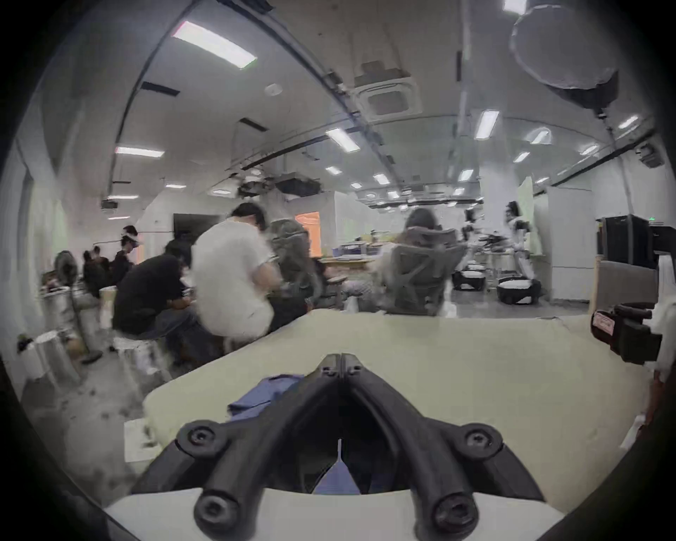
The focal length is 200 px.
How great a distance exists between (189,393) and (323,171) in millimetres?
8602

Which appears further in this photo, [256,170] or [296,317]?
[256,170]

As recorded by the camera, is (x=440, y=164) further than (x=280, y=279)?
Yes

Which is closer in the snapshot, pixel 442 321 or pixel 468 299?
pixel 442 321

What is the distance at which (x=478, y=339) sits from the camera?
73.2cm

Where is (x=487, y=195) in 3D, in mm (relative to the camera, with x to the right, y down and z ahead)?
(4279, -2189, 4482)

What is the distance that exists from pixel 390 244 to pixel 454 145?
7056mm

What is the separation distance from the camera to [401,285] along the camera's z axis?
1.287 m

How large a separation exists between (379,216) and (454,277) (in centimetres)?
590.0

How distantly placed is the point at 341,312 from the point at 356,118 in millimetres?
4043

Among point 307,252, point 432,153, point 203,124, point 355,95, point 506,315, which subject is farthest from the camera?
point 432,153

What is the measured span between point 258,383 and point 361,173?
8.300 metres

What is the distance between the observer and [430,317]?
106.6 cm

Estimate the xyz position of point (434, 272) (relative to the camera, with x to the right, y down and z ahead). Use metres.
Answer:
(0.565, 0.007, 1.095)

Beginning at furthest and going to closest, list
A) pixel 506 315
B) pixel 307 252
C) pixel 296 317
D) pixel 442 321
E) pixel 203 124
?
pixel 203 124 → pixel 506 315 → pixel 307 252 → pixel 296 317 → pixel 442 321

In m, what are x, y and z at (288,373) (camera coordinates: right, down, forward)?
(-0.179, 0.363, 0.639)

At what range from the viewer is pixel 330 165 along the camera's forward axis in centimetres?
767.6

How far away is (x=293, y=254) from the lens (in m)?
1.499

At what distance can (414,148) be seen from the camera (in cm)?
619.3

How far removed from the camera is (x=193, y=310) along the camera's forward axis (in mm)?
1135

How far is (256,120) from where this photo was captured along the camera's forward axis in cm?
463.2

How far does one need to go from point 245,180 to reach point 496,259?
772.6 cm

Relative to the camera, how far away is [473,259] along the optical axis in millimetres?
3389
